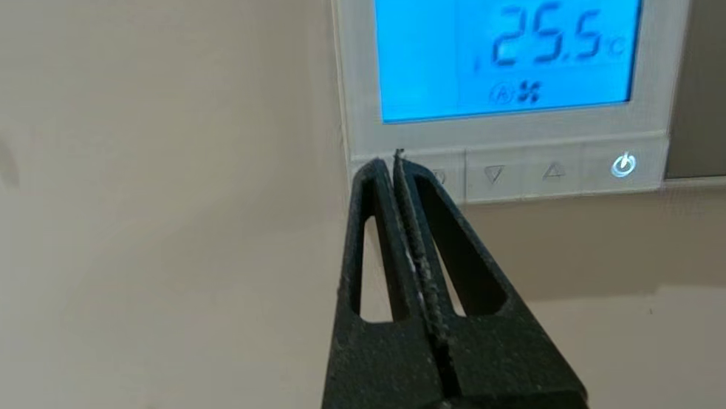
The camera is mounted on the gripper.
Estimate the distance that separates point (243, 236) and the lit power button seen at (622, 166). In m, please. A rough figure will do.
The distance is about 0.11 m.

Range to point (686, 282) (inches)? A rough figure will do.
The camera is 6 in from point (686, 282).

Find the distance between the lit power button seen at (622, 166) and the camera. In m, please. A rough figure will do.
It's roughly 0.13 m from the lens.

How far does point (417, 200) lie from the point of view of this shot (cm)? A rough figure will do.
Looks like 11 cm.

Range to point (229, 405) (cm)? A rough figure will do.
Approximately 17 cm.

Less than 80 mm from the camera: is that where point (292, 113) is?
No.

